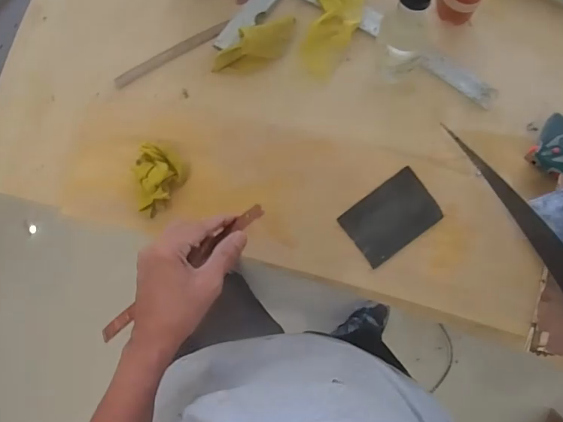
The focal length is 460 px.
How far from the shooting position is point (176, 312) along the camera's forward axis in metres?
0.401

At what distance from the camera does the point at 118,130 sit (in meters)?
0.626

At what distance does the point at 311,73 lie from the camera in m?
0.602

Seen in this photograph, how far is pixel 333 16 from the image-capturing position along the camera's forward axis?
1.948ft

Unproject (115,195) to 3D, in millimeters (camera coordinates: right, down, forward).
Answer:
(-222, -28, 599)

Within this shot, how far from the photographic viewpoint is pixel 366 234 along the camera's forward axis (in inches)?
21.78

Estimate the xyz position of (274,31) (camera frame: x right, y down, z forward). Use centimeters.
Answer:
(-0.9, -24.7, 59.6)

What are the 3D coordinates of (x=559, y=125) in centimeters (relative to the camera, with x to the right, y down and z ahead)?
(36.4, -13.7, 53.1)

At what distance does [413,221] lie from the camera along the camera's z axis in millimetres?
546

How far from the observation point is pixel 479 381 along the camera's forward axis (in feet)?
4.316

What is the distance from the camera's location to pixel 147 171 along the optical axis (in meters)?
0.563

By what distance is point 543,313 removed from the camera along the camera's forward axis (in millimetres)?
513

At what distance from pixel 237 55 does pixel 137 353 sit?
16.14 inches
